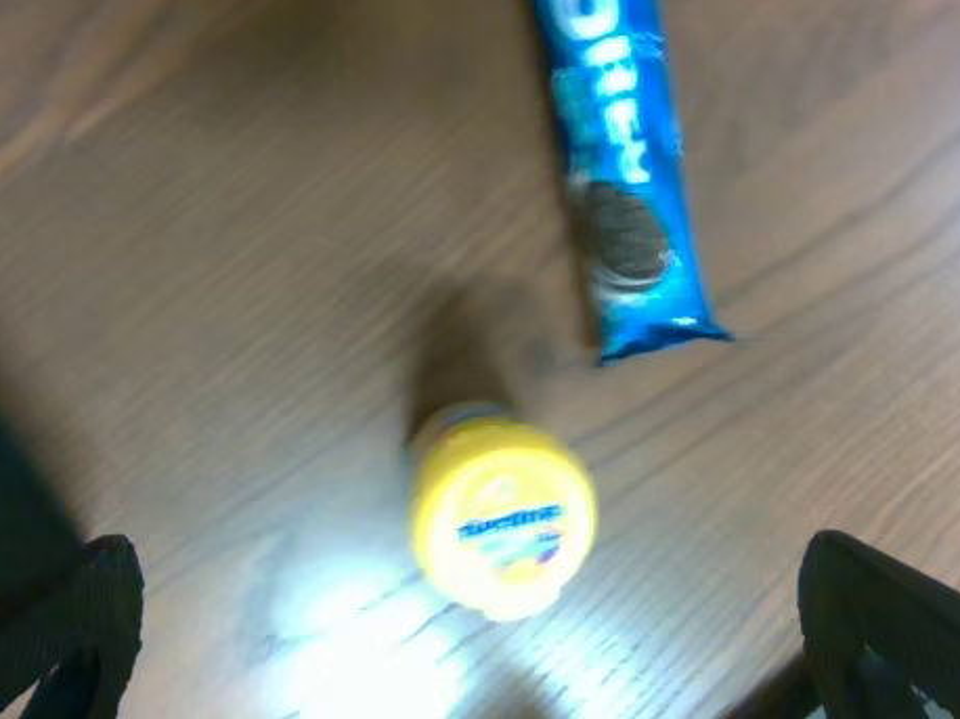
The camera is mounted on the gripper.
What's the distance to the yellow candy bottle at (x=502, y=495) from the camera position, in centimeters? 20.5
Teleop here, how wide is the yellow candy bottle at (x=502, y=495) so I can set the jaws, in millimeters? 59
